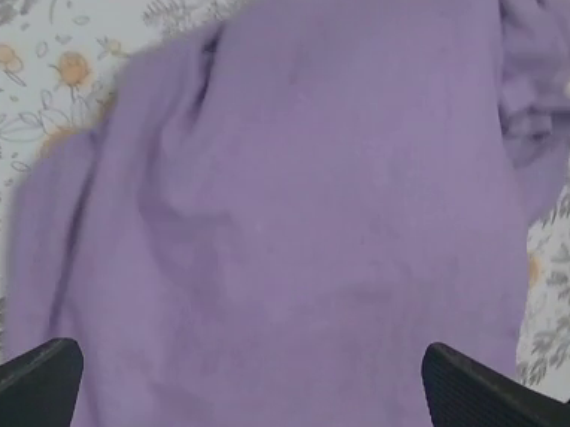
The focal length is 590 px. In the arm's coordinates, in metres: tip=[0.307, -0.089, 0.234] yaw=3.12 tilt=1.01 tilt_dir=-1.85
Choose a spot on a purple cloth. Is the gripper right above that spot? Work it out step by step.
Purple cloth: at (305, 194)
Spot straight below the gripper: (122, 341)
Offset right in the image ≈ 0.102 m
Offset up in the image ≈ 0.087 m
Image right, in the arm's axes = (cos(yaw), sin(yaw)) = (cos(3.12), sin(3.12)) = (-1.000, 0.022)
Image up, in the arm's axes = (-sin(yaw), cos(yaw)) = (-0.022, -1.000)
Move = offset right × image right + offset up × image up = 0.102 × (-1.000, 0.022) + 0.087 × (-0.022, -1.000) = (-0.104, -0.085) m
Goal = tip + move = (0.307, -0.089) + (-0.104, -0.085) = (0.203, -0.174) m
Length of the move = √((-0.104)² + (-0.085)²) = 0.134 m
Lined up (within 0.02 m)? 0.134 ≥ 0.02, so no
